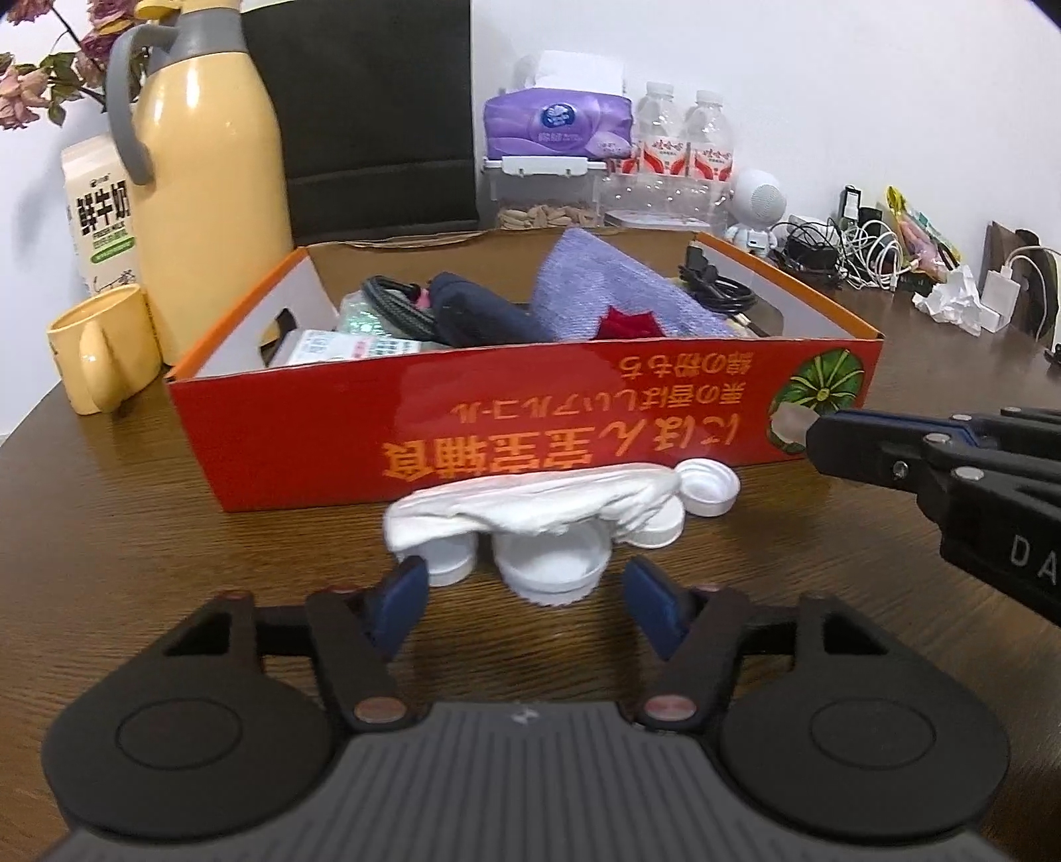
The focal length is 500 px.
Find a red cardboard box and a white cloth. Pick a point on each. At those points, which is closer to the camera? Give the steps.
Red cardboard box: pixel (370, 429), depth: about 18.1 cm
White cloth: pixel (624, 495), depth: about 14.1 cm
Compare the depths: 14.1 < 18.1
Answer: white cloth
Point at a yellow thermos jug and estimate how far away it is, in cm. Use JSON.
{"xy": [197, 144], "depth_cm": 24.2}
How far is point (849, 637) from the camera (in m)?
0.075
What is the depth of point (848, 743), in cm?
4.4
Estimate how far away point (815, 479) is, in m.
0.219
